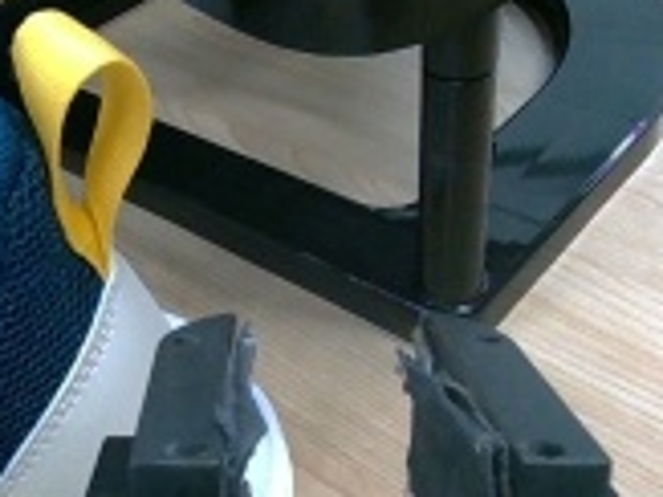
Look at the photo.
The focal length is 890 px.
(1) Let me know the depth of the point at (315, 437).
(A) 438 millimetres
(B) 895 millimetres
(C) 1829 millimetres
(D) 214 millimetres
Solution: (D) 214 millimetres
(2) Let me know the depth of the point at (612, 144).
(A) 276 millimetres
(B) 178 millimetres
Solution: (A) 276 millimetres
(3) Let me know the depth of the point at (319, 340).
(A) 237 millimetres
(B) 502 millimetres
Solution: (A) 237 millimetres
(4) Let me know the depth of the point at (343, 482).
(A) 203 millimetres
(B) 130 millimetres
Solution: (A) 203 millimetres
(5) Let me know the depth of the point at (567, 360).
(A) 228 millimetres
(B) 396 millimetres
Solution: (A) 228 millimetres
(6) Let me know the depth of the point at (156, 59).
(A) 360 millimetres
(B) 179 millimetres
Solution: (A) 360 millimetres
